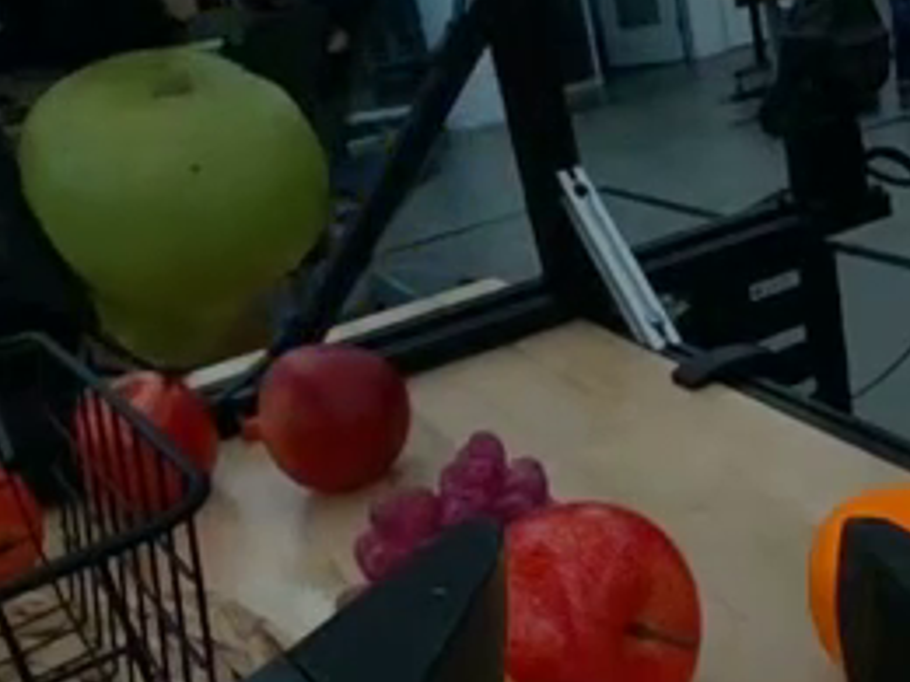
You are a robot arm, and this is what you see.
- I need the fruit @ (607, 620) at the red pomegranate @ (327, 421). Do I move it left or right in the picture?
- Left.
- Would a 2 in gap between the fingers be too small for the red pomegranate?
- Yes.
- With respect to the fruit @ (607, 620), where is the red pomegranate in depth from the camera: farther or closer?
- Farther.
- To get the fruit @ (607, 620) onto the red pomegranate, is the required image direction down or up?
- Up.
